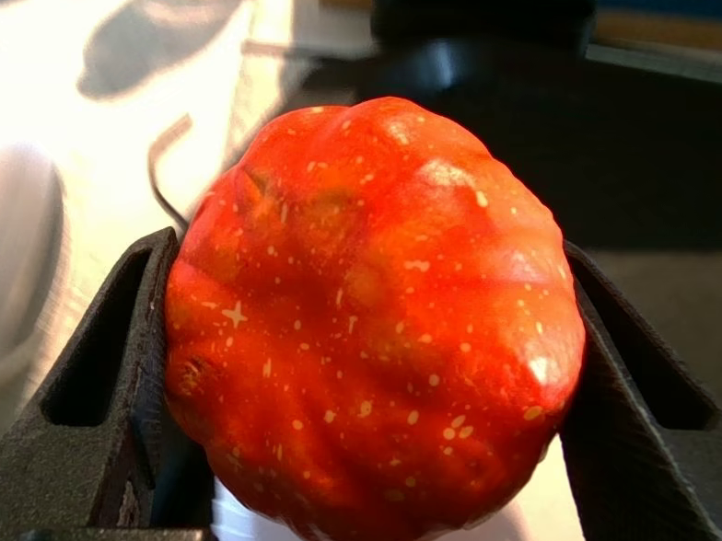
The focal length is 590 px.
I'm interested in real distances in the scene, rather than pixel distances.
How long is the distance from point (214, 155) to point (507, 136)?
11.7 cm

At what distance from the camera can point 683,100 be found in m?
0.236

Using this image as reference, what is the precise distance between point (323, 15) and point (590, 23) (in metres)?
0.126

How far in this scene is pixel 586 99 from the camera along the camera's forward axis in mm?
243

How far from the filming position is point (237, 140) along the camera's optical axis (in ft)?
0.806

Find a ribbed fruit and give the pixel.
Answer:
(372,321)

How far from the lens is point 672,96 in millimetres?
237

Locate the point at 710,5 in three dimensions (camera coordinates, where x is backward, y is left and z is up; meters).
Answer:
(-0.250, -0.140, 0.107)

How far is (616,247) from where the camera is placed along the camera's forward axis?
0.671ft

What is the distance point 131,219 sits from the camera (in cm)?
21.9

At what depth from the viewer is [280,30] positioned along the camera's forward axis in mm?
293

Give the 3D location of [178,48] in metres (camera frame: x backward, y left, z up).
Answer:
(-0.284, 0.091, 0.110)

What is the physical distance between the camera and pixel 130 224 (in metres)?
0.217

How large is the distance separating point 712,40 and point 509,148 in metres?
0.108

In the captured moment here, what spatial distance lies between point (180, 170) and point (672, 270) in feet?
0.592
